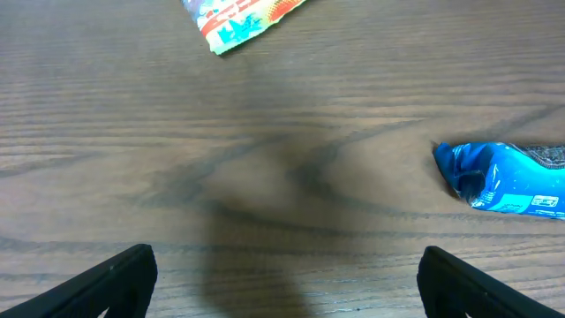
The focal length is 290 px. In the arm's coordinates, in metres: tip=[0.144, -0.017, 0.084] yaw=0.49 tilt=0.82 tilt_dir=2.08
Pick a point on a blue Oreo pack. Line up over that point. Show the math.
Blue Oreo pack: pixel (507, 177)
Going straight down, the gripper lands at: (284, 264)
Error right in the picture ≈ 0.127 m
Error up in the picture ≈ 0.048 m
Picture right, in the arm's axes = (cos(yaw), sin(yaw)) = (cos(0.49), sin(0.49)) = (0.882, 0.471)
Picture up, in the arm's axes = (-sin(yaw), cos(yaw)) = (-0.471, 0.882)
Move = error right × picture right + error up × picture up = 0.127 × (0.882, 0.471) + 0.048 × (-0.471, 0.882) = (0.089, 0.102) m
Target = tip + move = (0.144, -0.017) + (0.089, 0.102) = (0.233, 0.085) m
Length of the move = √(0.089² + 0.102²) = 0.135 m
Lined up already (within 0.02 m)? 0.135 ≥ 0.02, so no
